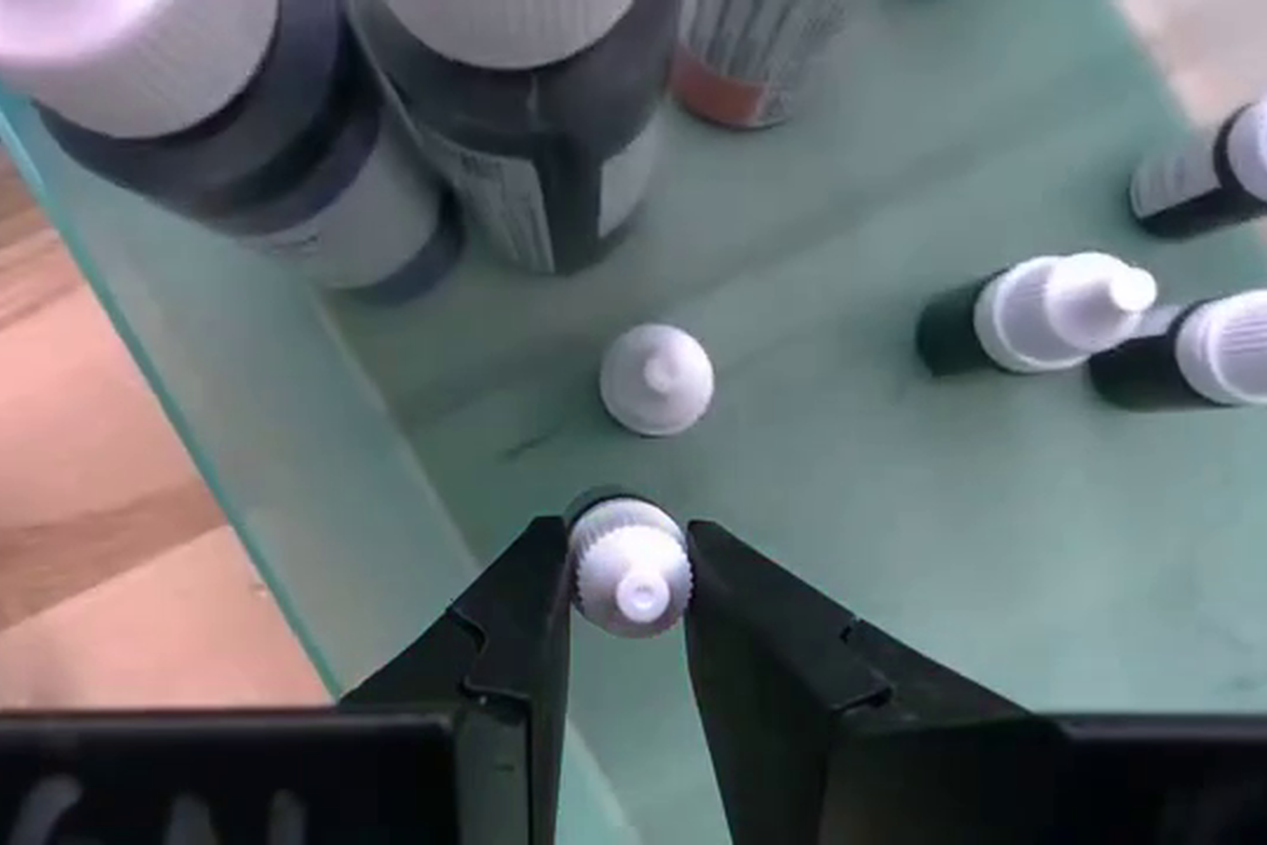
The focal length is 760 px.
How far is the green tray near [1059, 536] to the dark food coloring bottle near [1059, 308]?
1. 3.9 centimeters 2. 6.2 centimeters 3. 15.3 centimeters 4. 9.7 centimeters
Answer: 2
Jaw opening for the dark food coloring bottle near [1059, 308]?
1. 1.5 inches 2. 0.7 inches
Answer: 2
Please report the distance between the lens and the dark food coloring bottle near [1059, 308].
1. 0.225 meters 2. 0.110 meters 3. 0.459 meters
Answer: 2
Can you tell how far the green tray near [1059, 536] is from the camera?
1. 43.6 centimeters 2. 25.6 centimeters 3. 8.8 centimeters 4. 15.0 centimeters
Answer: 4
